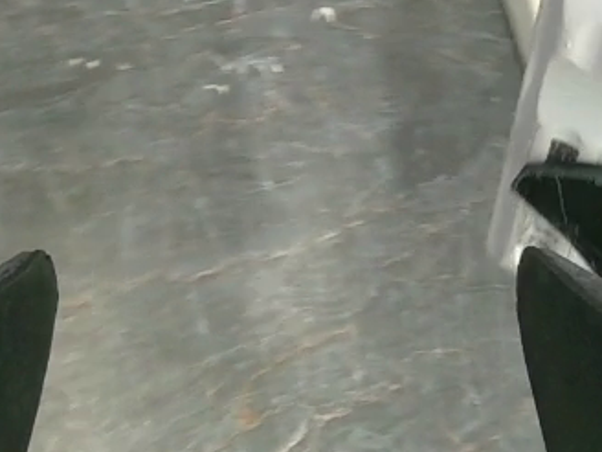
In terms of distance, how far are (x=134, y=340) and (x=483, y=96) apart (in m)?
0.240

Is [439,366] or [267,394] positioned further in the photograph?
[439,366]

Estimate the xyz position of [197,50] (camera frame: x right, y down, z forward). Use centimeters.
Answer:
(-4.7, -7.9, 35.1)

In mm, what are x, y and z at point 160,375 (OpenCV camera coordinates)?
(-61, 64, 348)

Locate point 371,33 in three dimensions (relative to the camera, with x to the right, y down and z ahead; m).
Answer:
(0.036, -0.099, 0.404)

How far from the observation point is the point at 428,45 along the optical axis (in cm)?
42.6

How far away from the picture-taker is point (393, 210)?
1.363ft

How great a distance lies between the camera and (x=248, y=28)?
1.198 feet

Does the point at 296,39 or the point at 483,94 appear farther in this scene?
the point at 483,94

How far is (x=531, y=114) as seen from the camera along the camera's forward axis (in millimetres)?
281

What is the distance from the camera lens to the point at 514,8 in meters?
0.450

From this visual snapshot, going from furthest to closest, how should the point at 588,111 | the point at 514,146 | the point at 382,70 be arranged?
1. the point at 382,70
2. the point at 514,146
3. the point at 588,111

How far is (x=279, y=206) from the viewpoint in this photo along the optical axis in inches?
14.87

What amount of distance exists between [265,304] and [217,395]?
4.7 cm

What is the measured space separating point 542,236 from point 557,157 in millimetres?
34

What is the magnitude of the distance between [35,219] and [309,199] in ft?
0.429

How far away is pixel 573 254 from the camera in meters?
0.290

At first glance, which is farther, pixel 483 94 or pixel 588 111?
pixel 483 94

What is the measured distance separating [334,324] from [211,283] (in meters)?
0.071

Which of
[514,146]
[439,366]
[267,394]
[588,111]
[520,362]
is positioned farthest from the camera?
[520,362]

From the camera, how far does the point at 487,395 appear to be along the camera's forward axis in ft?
1.496

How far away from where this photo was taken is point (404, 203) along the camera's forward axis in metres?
0.420

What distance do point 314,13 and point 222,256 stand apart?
0.127m
